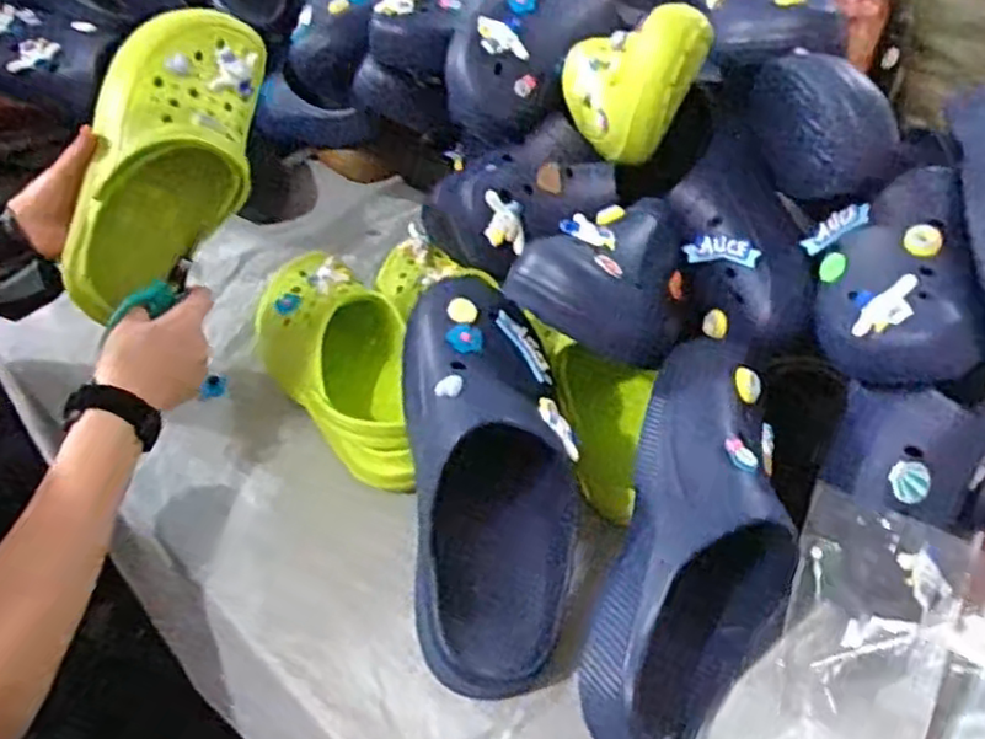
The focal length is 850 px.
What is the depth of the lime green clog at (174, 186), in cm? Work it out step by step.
Endpoints: (177, 9), (103, 327)
Actual size ≈ 27.5 cm
Apparent size = √((177 − 103)² + (327 − 9)²) = 326 px
Distance from the camera = focal length × actual size ÷ apparent size = 850 × 27.5 ÷ 326 = 71.7 cm
